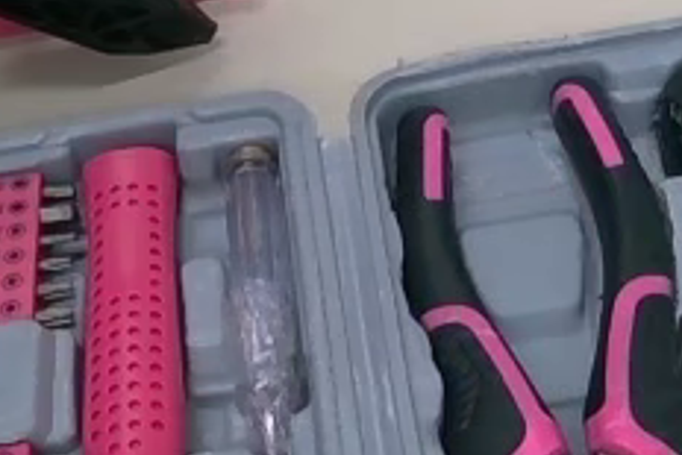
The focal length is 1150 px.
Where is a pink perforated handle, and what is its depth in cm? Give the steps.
Pixel: (130, 368)
Edges: (86, 344), (180, 344)
Size in pixels = 180 − 86 = 94 px
Real size ≈ 2.1 cm
Depth = focal length × real size / size in pixels = 1150 × 2.1 / 94 = 25.7 cm
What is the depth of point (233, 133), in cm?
27.9
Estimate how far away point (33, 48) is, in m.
0.34
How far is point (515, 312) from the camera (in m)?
0.25
